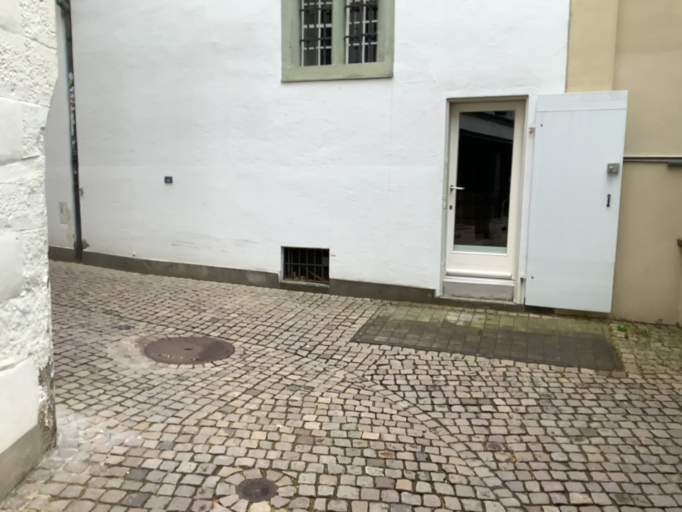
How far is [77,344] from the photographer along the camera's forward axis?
4.52m

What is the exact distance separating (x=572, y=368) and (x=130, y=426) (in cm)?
326

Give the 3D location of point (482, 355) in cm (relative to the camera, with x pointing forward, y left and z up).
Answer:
(478, -125, -83)

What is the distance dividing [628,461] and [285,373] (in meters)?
2.32

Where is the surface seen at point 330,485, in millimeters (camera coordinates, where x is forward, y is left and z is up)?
(2732, 25, -1111)

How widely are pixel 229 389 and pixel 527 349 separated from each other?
263 cm

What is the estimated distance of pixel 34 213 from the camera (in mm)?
2721

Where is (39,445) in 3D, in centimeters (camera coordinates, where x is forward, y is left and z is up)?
(281, 148, -94)

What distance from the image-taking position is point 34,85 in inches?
104

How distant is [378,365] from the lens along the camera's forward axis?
14.8 feet

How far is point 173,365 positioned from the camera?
4.24 metres

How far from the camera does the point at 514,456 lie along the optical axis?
3068 millimetres

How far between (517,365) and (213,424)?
8.08 ft

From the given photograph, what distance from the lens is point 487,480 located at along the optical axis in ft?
9.30

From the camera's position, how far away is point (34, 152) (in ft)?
8.79

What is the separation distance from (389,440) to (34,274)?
2077mm

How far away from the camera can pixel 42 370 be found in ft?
9.40
